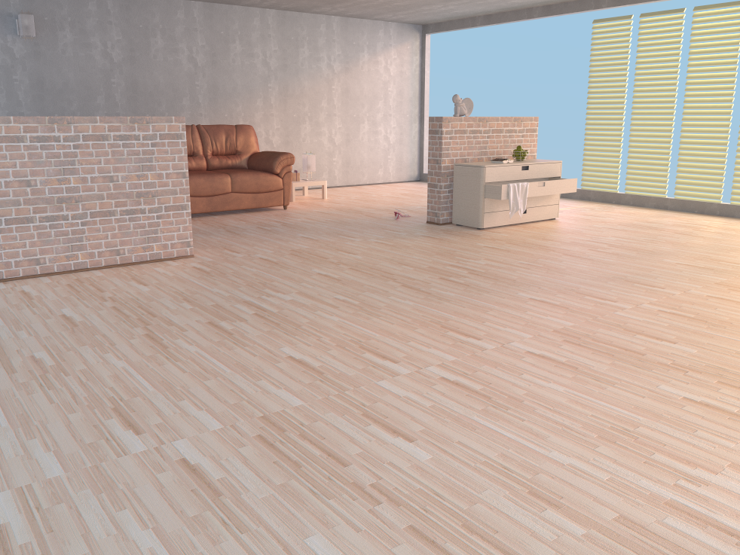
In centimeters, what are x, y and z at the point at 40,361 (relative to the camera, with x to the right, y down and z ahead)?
(-146, 37, 298)

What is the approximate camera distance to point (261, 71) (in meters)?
9.12

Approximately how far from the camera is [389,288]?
4213 millimetres

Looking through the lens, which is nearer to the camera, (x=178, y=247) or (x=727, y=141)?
(x=178, y=247)

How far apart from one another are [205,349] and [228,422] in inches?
32.0

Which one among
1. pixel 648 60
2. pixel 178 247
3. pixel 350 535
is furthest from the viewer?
pixel 648 60

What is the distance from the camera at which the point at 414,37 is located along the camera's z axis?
1055 cm

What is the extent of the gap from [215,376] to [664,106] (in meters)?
6.72

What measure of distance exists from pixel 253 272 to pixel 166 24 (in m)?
5.03

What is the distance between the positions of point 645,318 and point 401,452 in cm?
201

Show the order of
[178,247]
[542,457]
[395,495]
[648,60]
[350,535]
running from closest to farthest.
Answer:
[350,535]
[395,495]
[542,457]
[178,247]
[648,60]

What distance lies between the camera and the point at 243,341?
323cm

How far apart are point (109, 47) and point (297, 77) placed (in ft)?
8.42

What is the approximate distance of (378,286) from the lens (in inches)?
168

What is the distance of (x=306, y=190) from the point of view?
30.0 feet

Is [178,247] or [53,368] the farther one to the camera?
[178,247]

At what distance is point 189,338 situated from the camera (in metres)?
3.28

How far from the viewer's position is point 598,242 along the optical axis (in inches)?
227

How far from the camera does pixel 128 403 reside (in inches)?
100

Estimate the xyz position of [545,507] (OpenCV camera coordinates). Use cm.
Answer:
(49, 64, 186)

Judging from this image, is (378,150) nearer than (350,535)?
No

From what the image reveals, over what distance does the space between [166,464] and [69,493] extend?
0.28 m

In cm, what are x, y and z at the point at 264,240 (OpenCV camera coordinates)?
(-92, -32, 585)
